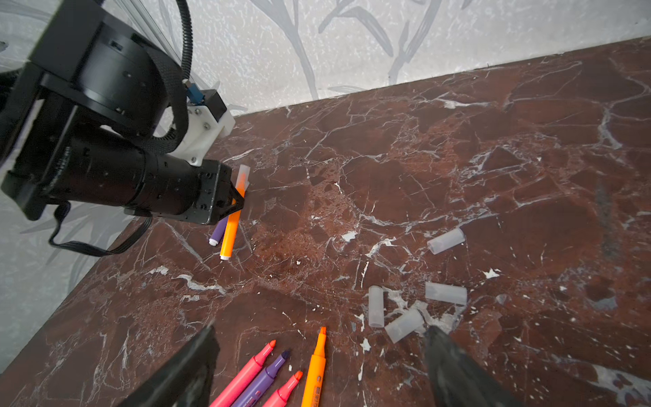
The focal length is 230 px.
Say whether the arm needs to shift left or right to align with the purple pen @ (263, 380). I'm going with left.
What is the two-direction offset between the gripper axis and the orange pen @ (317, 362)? 0.2 cm to the left and 14.1 cm down, then it's aligned.
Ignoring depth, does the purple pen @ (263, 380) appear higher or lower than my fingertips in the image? The purple pen @ (263, 380) is lower in the image.
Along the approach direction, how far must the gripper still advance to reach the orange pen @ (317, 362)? Around 7.4 cm forward.
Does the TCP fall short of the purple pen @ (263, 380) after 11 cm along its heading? No
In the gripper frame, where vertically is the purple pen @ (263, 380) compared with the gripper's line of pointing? 16.2 cm down relative to the gripper axis.
